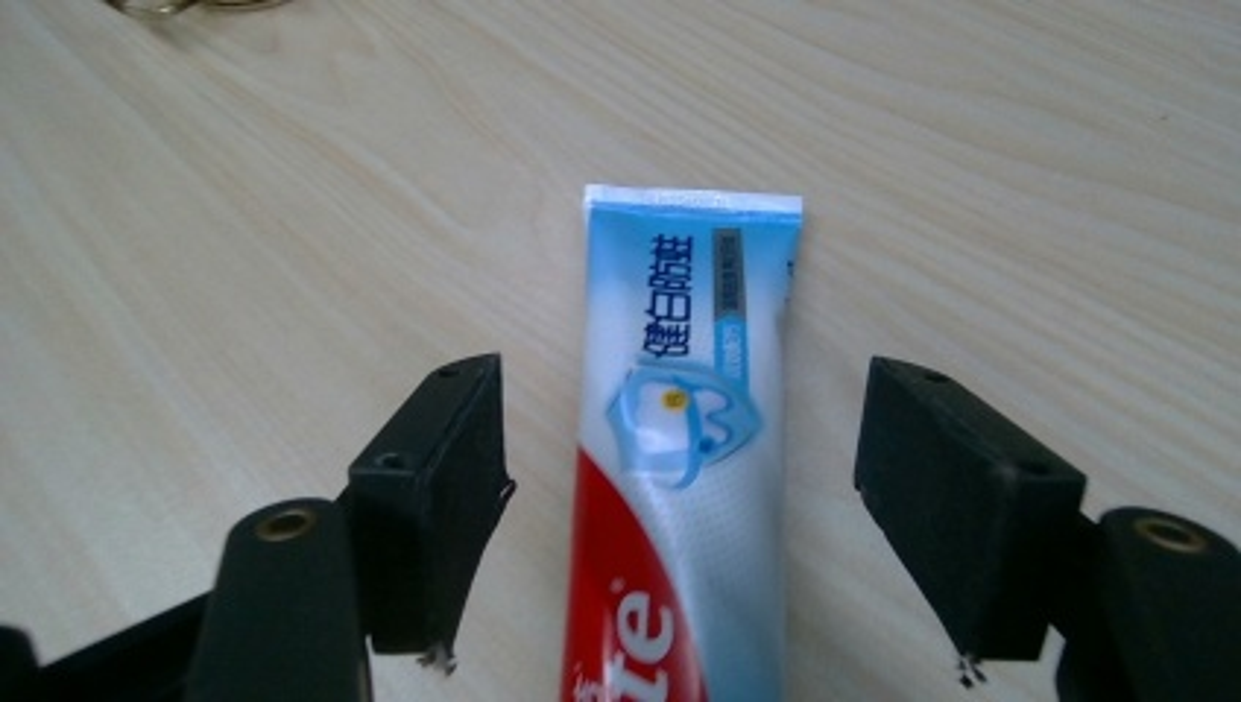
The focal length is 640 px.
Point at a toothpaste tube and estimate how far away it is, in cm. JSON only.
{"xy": [674, 636], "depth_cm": 10.8}
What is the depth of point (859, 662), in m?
0.131
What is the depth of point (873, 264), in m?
0.172
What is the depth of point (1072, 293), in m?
0.164
